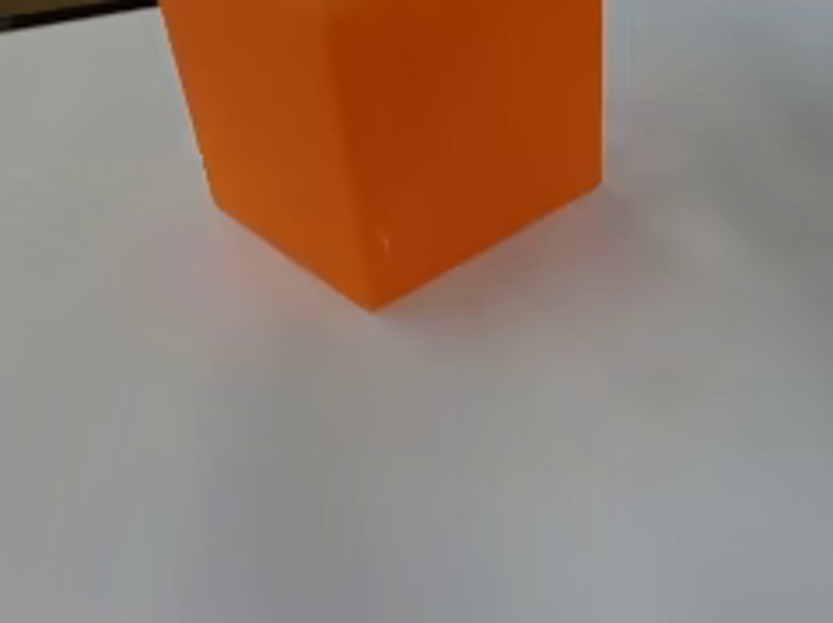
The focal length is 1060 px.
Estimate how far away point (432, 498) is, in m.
0.131
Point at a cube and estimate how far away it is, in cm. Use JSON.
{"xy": [386, 96], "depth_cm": 14.4}
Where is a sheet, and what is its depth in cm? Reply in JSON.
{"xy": [278, 523], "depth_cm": 13.1}
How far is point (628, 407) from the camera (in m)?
0.138
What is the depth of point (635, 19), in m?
0.223
